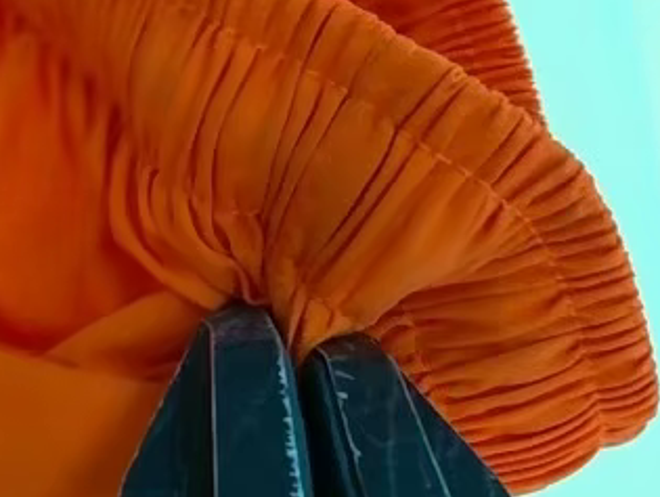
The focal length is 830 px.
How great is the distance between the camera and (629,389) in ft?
0.349

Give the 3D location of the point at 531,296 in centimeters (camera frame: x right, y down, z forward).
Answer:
(2.2, 0.5, 9.5)

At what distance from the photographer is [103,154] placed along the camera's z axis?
0.339ft

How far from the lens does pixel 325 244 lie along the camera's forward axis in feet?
0.298

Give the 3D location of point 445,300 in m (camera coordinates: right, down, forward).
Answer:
(0.013, 0.006, 0.097)

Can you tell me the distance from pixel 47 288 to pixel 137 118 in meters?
0.031

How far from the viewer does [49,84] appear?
10.8 centimetres

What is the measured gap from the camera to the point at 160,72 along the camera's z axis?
9.0cm

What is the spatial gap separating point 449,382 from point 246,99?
0.139 ft

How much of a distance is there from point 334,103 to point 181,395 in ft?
0.110

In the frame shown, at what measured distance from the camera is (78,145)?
10.6 cm

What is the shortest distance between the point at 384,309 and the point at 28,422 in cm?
4.6

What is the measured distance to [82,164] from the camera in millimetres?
107

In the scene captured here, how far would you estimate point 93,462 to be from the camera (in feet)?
0.313

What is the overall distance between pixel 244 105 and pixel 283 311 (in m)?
0.022

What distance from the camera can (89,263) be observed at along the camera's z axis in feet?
0.357

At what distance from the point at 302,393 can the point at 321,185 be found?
0.022 metres

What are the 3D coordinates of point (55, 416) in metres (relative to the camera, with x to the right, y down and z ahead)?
(-0.034, 0.021, 0.099)
